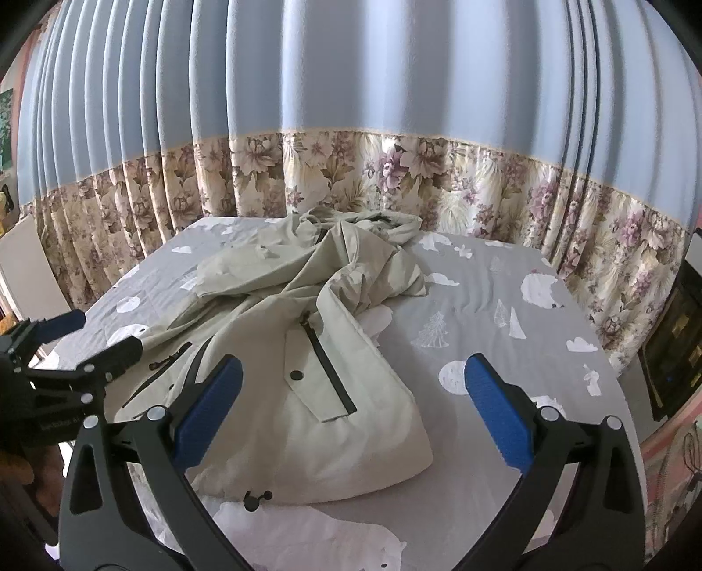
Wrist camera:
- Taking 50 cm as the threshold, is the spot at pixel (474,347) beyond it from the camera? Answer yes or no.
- No.
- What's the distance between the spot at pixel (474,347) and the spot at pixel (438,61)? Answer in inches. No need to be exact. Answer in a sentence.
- The direct distance between the spot at pixel (474,347) and the spot at pixel (438,61) works out to 26 in.
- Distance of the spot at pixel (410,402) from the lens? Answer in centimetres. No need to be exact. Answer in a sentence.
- The camera is separated from the spot at pixel (410,402) by 23 cm.
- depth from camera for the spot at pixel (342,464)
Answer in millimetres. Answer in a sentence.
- The camera sees the spot at pixel (342,464) at a depth of 208 mm.
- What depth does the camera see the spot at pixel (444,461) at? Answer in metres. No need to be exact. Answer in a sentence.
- The spot at pixel (444,461) lies at roughly 0.22 m from the camera.
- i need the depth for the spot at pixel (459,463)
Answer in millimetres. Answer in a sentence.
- Looking through the camera, the spot at pixel (459,463) is about 215 mm away.
